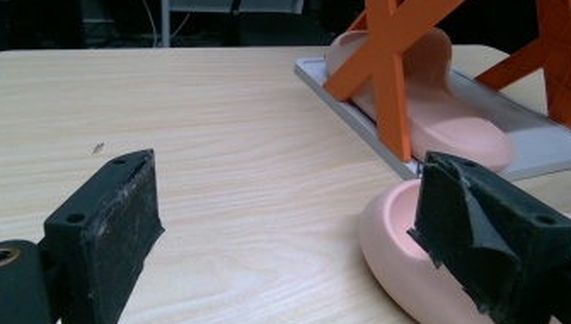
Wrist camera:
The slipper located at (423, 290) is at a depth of 0.20 m.
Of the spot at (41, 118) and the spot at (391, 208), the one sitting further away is the spot at (41, 118).
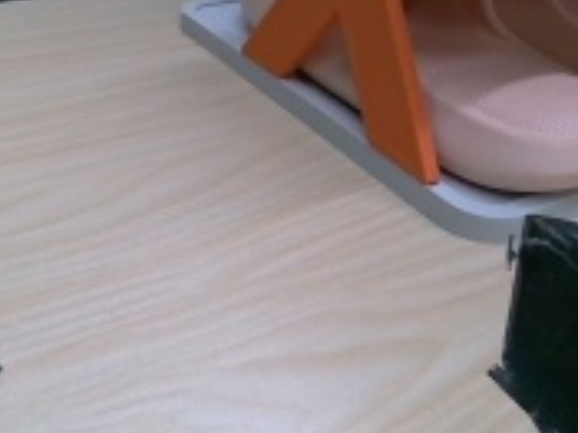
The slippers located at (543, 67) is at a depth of 0.34 m.
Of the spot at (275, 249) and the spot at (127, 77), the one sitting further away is the spot at (127, 77).
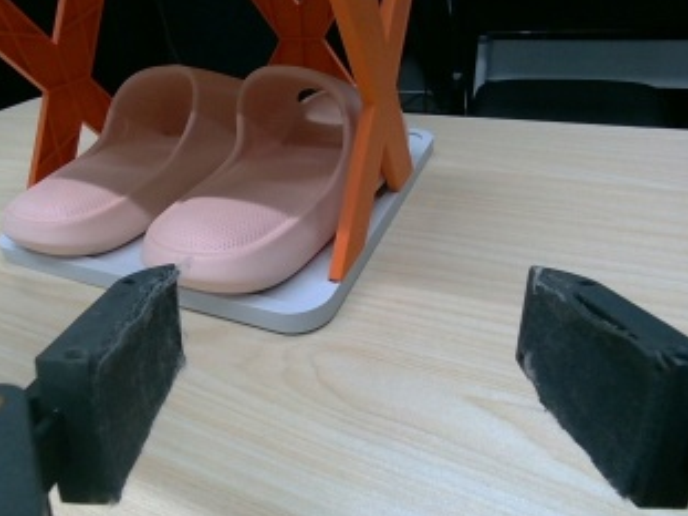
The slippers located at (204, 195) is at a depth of 0.26 m.
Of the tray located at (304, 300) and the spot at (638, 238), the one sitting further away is the spot at (638, 238).
